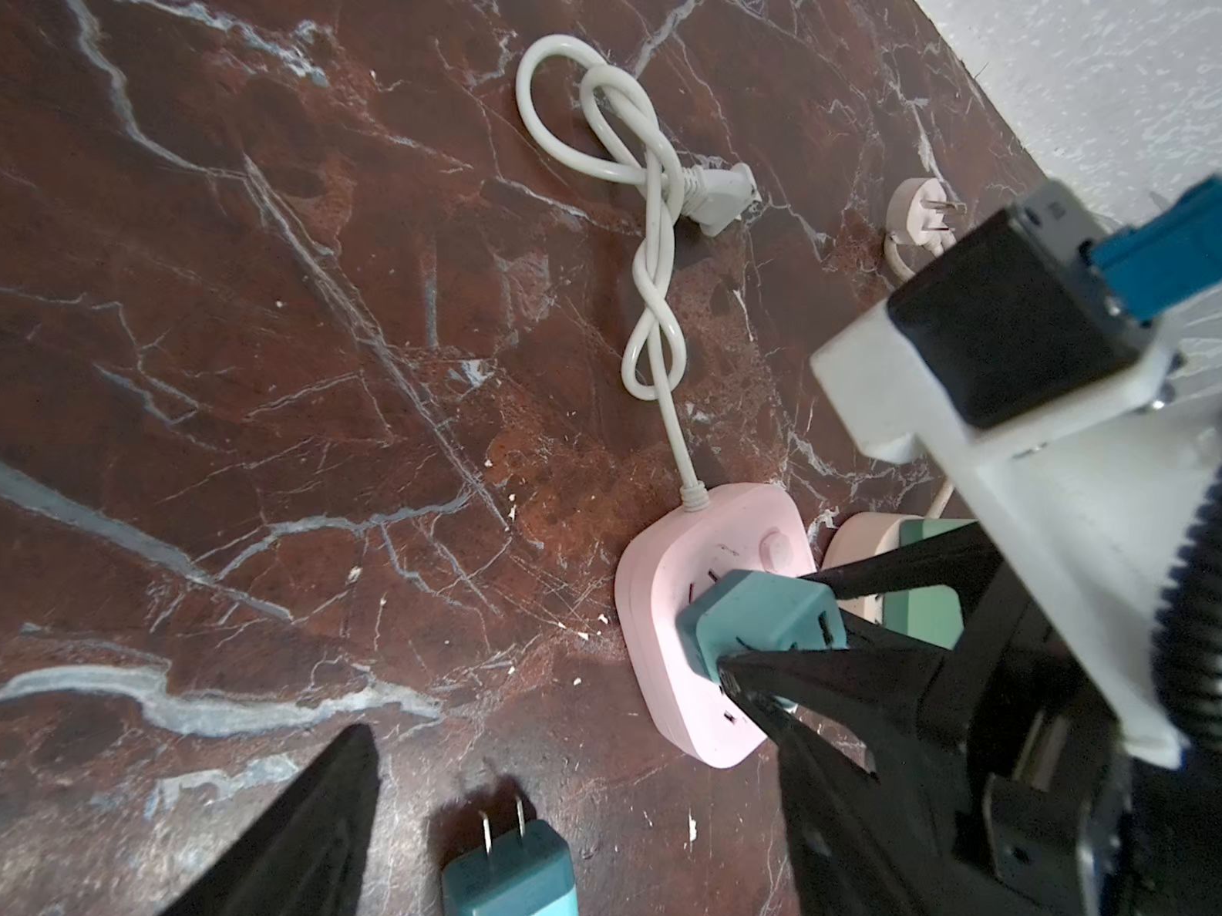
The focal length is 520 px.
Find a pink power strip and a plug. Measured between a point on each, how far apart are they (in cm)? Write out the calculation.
Pink power strip: pixel (747, 531), depth ≈ 22.7 cm
Plug: pixel (721, 194), depth ≈ 23.5 cm
Offset in the image plane ≈ 14.2 cm
Depth offset = 23.5 - 22.7 = 0.8 cm
Total distance = √(offset in the image plane² + depth offset²) = √(14.2² + 0.8²) = 14.2 cm
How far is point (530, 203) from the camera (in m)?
0.21
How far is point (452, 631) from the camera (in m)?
0.19
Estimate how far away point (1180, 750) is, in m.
0.09
